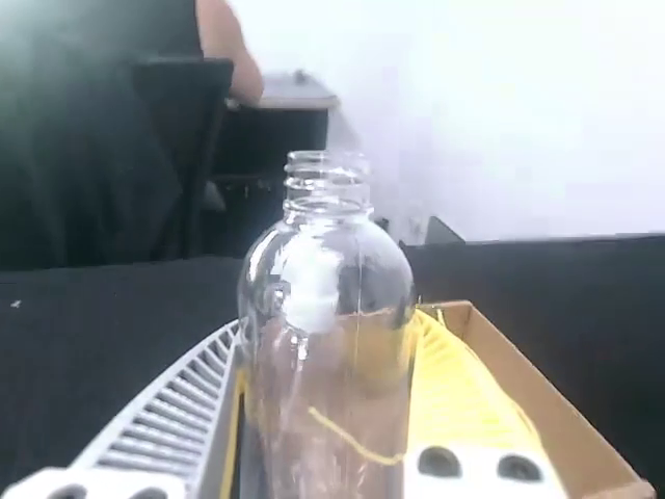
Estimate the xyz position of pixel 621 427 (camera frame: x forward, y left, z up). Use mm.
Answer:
(310, -198, -121)

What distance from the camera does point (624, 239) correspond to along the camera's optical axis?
1.920ft

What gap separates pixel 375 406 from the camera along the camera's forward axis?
0.103m

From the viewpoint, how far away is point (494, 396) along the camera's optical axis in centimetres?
9.4

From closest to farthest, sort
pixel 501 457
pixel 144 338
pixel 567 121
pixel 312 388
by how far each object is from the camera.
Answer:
pixel 501 457 < pixel 312 388 < pixel 144 338 < pixel 567 121

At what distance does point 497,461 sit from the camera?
0.075 meters

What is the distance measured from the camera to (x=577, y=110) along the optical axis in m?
0.888

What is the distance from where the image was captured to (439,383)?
0.324 ft

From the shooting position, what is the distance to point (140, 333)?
1.204ft

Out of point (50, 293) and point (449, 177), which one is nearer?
point (50, 293)

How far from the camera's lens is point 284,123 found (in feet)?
5.164

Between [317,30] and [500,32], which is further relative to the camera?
[317,30]

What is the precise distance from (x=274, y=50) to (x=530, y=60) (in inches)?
37.63

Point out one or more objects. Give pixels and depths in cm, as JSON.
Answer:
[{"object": "held bottle", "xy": [323, 344], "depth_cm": 10.1}]

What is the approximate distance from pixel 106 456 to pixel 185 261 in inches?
16.27

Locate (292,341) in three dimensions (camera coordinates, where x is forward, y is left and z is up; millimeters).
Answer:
(103, 6, -21)

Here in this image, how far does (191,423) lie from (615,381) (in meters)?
0.367

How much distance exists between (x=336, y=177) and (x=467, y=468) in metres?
0.063
